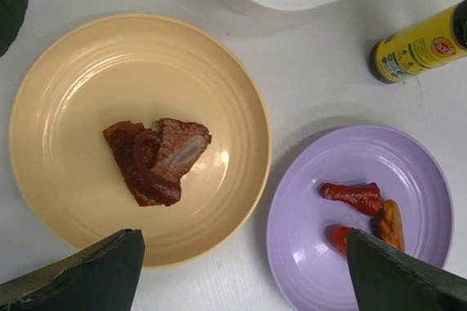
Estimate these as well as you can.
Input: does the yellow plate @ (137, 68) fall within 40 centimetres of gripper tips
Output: yes
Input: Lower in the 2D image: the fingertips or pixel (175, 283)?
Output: pixel (175, 283)
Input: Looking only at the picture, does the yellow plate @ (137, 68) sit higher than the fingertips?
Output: yes
